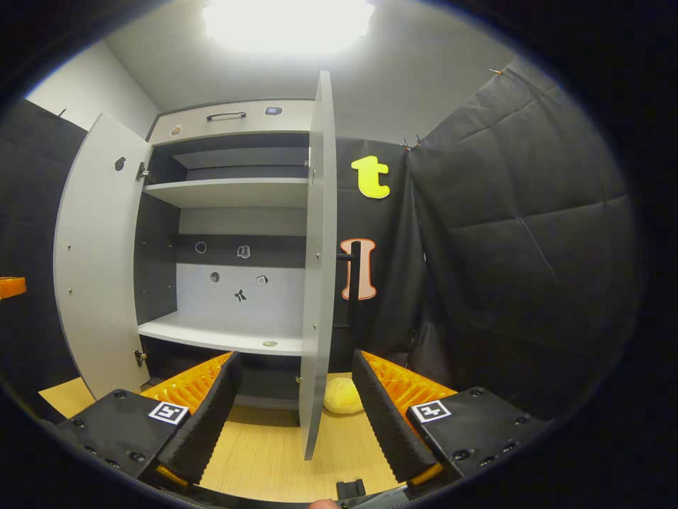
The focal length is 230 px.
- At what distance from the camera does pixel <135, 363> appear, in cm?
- 13.0 cm.
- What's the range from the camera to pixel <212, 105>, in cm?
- 16.0 cm.
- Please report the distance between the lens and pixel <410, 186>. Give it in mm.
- 423 mm.
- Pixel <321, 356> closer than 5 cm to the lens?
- No.
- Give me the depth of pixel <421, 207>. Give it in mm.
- 395 mm.
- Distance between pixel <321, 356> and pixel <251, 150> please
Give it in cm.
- 23.2 cm.
